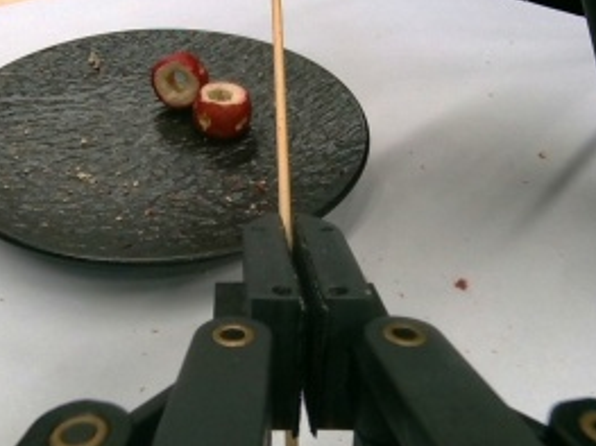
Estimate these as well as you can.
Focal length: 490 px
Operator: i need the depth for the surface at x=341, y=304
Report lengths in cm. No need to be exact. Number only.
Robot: 8
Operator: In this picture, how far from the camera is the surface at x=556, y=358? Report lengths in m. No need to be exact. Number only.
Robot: 0.19
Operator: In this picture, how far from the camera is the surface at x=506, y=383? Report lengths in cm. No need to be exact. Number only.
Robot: 18
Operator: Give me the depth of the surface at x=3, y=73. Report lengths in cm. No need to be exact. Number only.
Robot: 26
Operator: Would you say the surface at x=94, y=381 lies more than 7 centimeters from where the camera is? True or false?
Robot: true
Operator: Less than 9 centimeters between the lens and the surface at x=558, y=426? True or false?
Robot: true
